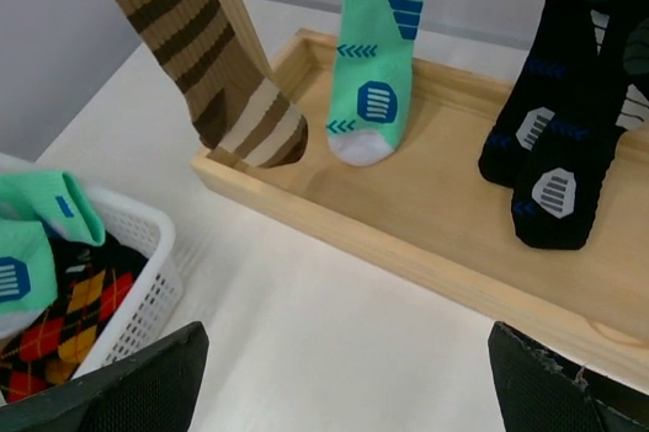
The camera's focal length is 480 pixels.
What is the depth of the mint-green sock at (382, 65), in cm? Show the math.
True size ≈ 8.3 cm
Edge pixels: (336, 62), (410, 68)
Size in the image = √((410 − 336)² + (68 − 62)²) = 74 px
Depth = focal length × true size ÷ size in the image = 480 × 8.3 ÷ 74 = 53.8 cm
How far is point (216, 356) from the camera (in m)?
0.488
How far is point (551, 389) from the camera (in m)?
0.103
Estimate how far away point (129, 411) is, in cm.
9.7
